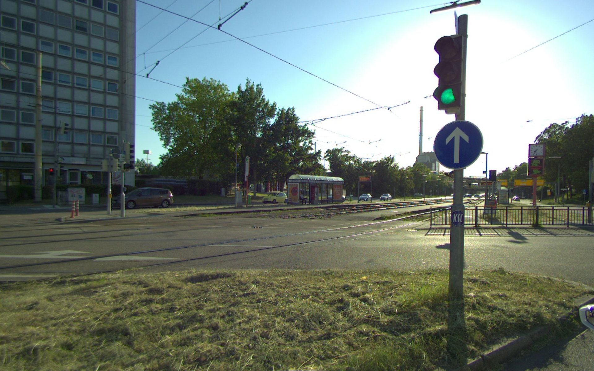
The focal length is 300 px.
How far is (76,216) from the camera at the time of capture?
46.5 feet

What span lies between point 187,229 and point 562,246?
1199 centimetres

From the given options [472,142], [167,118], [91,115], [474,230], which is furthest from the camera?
[167,118]

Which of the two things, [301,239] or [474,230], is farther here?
[474,230]

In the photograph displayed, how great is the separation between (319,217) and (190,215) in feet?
22.9

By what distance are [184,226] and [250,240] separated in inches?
172

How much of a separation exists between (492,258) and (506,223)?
909 centimetres

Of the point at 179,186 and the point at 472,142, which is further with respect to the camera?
the point at 179,186

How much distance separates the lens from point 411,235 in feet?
34.9

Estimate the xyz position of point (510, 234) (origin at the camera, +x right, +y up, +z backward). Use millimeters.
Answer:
(7647, -1643, -11058)

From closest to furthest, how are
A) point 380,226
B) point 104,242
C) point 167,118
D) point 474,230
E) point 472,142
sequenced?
1. point 472,142
2. point 104,242
3. point 474,230
4. point 380,226
5. point 167,118

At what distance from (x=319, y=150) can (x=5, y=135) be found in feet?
127

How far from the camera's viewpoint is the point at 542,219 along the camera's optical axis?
54.0 feet

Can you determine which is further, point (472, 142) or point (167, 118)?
point (167, 118)

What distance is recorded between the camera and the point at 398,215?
66.0 ft

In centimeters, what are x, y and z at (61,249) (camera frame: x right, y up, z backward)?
(-573, -143, -732)

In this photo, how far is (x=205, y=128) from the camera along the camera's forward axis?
52.0m

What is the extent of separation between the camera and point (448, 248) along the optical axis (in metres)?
8.28

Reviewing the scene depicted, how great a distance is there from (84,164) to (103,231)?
2957cm

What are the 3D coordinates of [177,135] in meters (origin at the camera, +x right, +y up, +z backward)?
(-19.17, 7.99, -48.08)

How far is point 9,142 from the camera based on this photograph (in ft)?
103

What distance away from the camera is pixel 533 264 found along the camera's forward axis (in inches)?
253

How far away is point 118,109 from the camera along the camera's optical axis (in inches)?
1402
